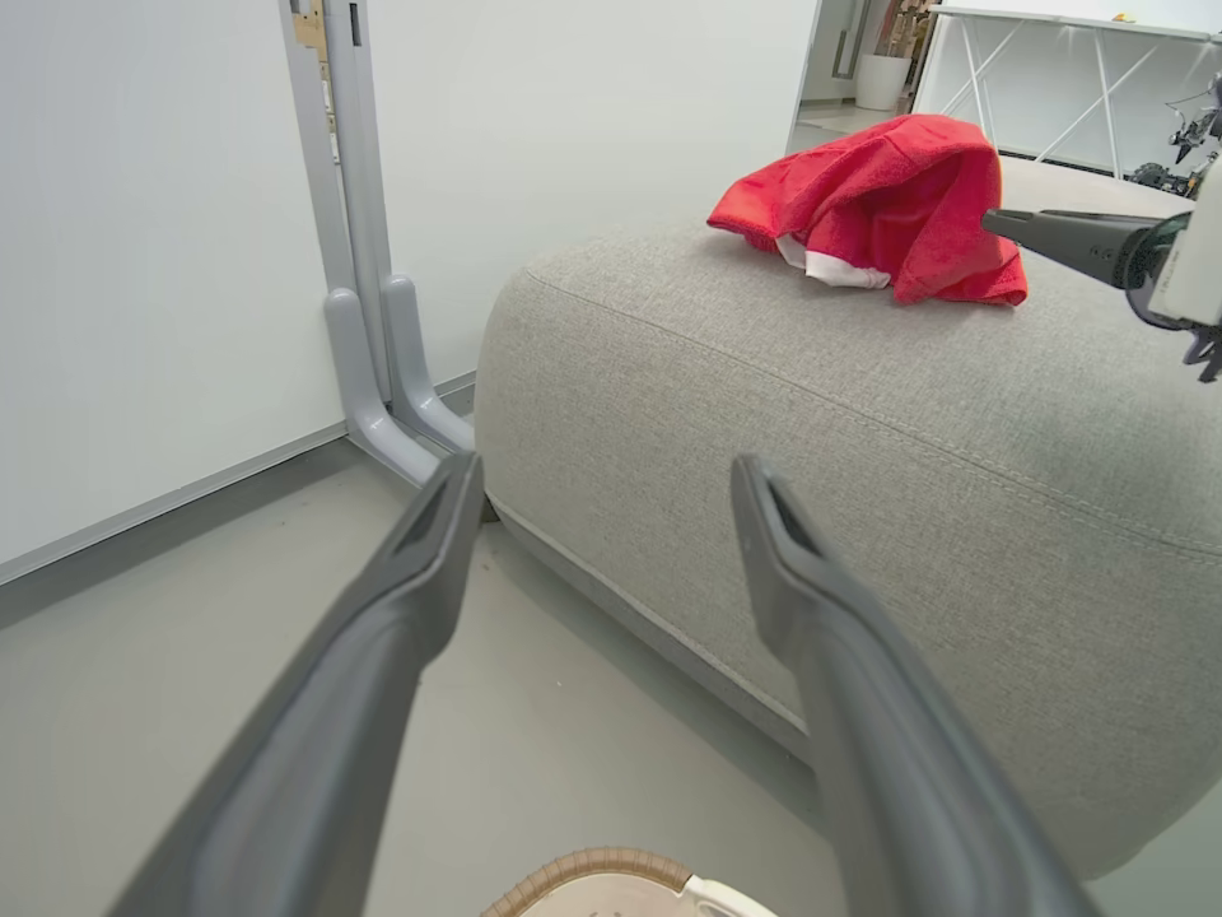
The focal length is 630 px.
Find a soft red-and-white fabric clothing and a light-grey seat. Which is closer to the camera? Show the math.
Soft red-and-white fabric clothing: at (868, 205), depth ≈ 39.5 cm
Light-grey seat: at (1049, 488), depth ≈ 30.1 cm
Depths: 30.1 < 39.5
Answer: light-grey seat
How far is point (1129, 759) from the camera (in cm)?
29.2
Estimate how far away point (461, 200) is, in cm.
74.7
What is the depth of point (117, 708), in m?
0.509
